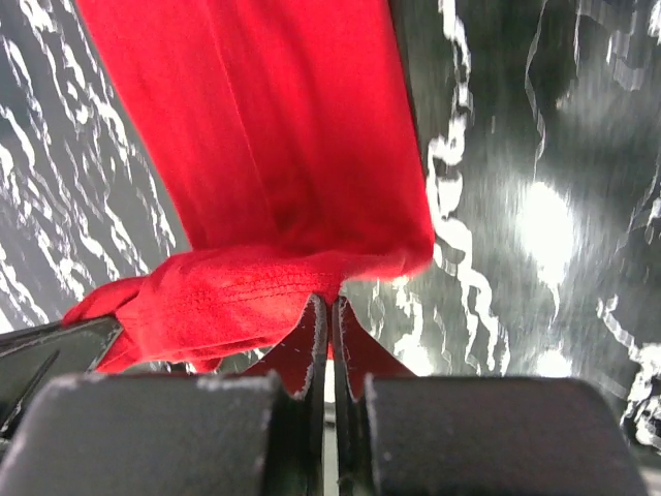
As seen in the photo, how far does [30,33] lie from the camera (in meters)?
0.341

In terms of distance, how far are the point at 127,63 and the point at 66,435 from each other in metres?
0.344

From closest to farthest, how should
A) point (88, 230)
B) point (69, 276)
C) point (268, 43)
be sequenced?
point (268, 43) → point (88, 230) → point (69, 276)

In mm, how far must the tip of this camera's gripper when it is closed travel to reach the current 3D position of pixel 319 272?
17

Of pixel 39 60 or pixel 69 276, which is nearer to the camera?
pixel 39 60

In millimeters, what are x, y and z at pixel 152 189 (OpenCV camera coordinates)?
(-165, -57, 365)

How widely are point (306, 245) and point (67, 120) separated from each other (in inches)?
10.43

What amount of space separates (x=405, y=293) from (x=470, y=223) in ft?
0.246

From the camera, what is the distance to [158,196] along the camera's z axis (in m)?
0.366

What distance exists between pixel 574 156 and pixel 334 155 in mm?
140

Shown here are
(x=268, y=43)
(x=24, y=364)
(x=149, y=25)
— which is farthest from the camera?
(x=149, y=25)

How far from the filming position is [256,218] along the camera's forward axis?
0.316 meters

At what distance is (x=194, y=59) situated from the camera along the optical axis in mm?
280

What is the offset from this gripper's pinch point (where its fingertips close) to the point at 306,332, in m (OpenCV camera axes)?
(-0.006, 0.002, -0.043)

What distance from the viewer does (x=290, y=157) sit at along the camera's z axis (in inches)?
11.15

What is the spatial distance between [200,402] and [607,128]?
0.796 feet

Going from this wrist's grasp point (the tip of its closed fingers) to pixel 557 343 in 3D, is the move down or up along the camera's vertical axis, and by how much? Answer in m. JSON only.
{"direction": "down", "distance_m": 0.042}

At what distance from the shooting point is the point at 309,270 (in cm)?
16.2

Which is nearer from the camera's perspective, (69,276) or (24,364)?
(24,364)

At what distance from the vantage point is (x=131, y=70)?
30.6 centimetres

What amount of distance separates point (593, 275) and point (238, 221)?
0.252 metres

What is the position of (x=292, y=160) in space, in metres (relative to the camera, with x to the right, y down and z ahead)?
(-0.029, -0.064, 0.284)

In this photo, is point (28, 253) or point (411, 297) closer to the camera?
point (411, 297)

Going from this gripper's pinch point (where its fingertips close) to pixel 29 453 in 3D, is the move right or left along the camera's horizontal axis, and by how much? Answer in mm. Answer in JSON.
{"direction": "left", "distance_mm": 22}

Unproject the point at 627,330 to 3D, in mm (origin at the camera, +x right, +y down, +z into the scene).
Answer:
(182, 48, 248)

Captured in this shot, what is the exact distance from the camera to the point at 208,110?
0.963 feet

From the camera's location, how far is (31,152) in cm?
41.5
